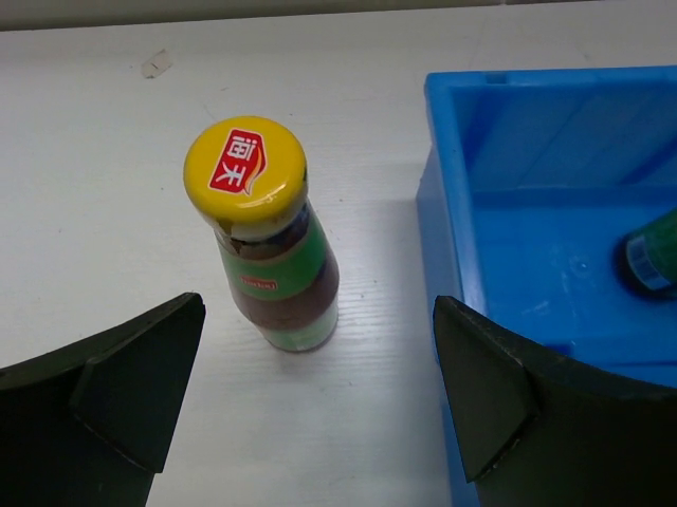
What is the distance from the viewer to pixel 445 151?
20.2cm

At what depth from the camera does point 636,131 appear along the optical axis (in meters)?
0.250

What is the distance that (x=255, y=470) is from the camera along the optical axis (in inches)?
9.90

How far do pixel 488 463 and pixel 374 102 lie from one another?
0.306m

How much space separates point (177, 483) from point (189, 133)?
25.5 centimetres

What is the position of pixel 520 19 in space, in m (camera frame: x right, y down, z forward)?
(0.175, -0.220, 0.378)

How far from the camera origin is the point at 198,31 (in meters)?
0.377

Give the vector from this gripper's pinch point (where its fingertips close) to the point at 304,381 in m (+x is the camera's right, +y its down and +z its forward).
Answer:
(-0.012, 0.064, 0.120)

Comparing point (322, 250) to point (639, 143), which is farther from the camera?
point (639, 143)

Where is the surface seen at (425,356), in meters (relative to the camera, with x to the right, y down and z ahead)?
(0.063, 0.065, 0.274)

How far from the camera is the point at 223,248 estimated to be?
133 millimetres

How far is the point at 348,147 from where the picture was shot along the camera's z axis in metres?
0.331

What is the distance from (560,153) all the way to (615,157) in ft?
0.134

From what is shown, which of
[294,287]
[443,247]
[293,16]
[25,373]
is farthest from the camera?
[293,16]

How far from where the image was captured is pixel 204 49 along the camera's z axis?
36.9 centimetres

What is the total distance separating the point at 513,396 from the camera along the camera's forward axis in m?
0.084

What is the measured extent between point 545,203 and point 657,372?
6.78 inches

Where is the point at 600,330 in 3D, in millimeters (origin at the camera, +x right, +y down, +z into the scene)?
(182, 49, 277)

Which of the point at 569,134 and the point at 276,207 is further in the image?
the point at 569,134

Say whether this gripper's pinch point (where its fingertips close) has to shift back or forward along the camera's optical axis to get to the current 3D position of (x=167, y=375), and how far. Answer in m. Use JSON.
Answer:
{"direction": "back", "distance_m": 0.029}

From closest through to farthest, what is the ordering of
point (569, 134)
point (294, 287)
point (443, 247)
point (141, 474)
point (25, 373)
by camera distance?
point (25, 373), point (141, 474), point (294, 287), point (443, 247), point (569, 134)

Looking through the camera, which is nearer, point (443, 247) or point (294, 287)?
point (294, 287)

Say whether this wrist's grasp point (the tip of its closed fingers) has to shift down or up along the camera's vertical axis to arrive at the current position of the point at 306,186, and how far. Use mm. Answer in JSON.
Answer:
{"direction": "up", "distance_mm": 36}

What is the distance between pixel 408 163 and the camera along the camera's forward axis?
1.068ft

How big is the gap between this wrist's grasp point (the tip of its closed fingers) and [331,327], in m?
0.110

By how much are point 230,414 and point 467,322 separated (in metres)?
0.198

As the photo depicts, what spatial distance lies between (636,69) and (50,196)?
0.395 meters
